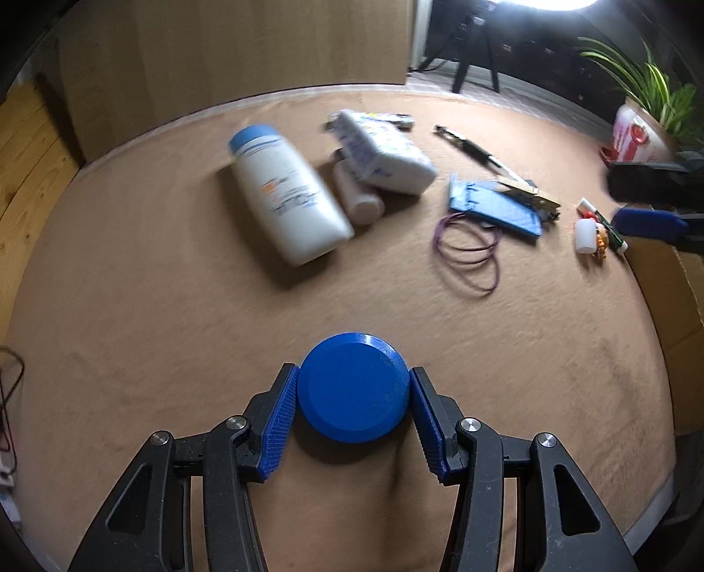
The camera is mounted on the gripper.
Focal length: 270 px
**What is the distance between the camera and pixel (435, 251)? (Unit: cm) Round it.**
I'd say 16 centimeters.

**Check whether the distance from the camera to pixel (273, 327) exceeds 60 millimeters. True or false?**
true

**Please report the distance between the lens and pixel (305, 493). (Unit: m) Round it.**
Somewhere near 0.10 meters.

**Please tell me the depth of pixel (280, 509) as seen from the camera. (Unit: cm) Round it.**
Roughly 10 centimeters.

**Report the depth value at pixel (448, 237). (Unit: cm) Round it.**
17 centimeters from the camera.

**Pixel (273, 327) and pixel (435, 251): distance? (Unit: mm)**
The distance is about 105 millimeters.

